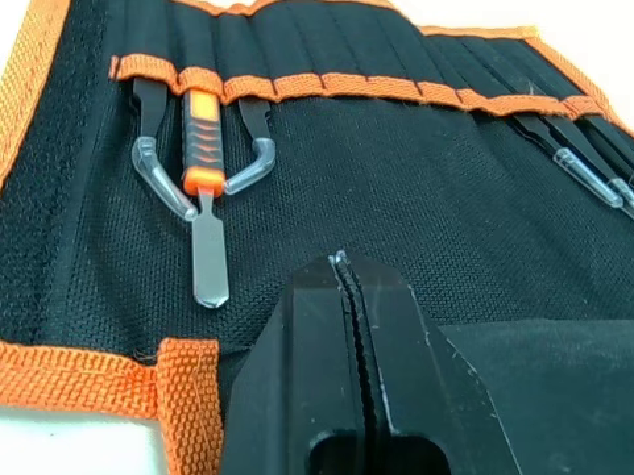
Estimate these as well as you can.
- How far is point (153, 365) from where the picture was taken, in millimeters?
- About 90 mm
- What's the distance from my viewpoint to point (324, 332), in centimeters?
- About 7.1 cm
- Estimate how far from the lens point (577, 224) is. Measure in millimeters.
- About 146 mm
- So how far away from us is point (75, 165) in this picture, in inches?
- About 4.5 in
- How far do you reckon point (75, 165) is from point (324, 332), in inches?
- About 3.0 in
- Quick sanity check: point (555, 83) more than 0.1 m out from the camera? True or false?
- True
